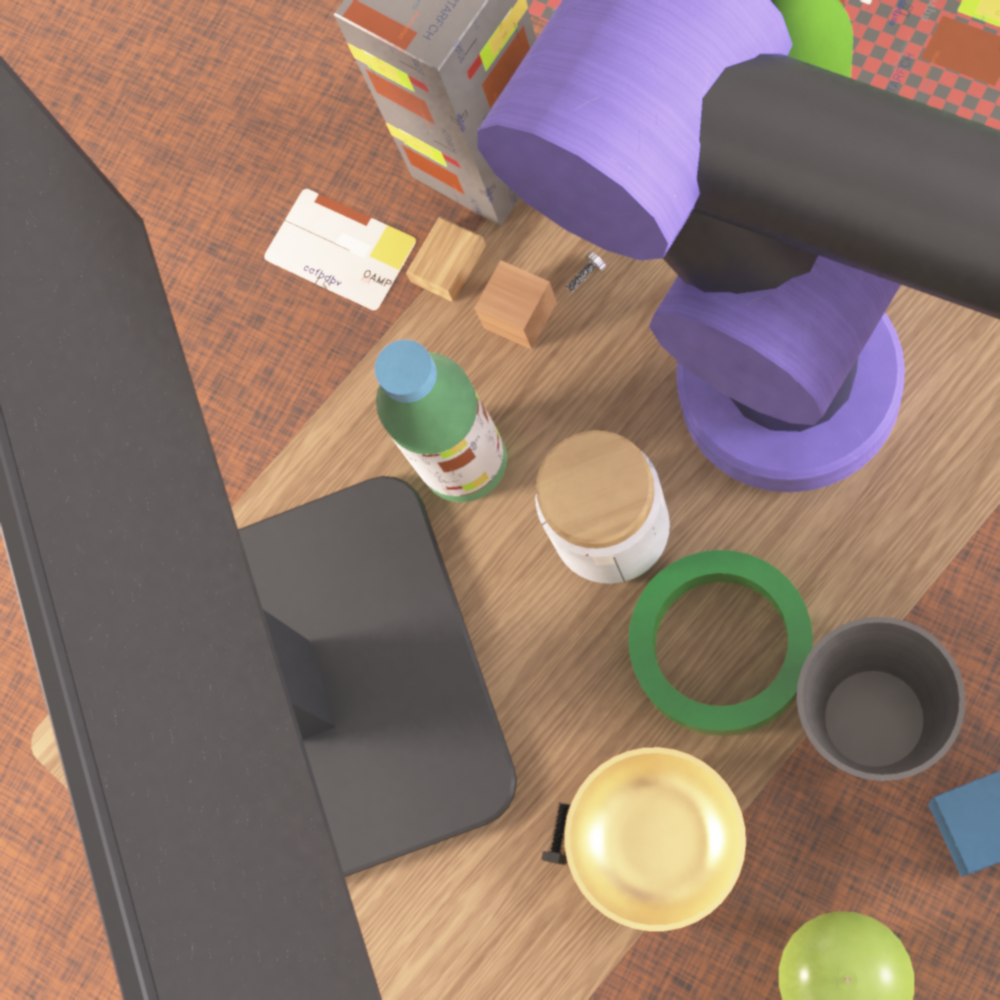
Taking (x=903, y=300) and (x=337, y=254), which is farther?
(x=337, y=254)

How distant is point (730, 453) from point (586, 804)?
0.706 feet

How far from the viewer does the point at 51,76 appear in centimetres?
116.9

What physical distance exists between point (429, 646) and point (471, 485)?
0.320 feet

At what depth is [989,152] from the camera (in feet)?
2.387

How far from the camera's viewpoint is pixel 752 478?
3.258ft

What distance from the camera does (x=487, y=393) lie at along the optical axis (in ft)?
3.468

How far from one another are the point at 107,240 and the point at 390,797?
0.355 metres

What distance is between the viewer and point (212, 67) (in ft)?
3.773

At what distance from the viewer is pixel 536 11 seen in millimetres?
1985

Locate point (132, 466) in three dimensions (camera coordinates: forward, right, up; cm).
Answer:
(74.5, -15.9, 1.4)

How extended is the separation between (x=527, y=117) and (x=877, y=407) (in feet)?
1.127

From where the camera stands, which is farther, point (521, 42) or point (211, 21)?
point (211, 21)

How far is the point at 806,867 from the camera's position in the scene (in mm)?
953

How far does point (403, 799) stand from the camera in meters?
0.990

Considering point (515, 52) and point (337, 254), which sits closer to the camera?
point (515, 52)

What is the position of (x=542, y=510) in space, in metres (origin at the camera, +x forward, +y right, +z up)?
(0.934, 0.023, -0.006)
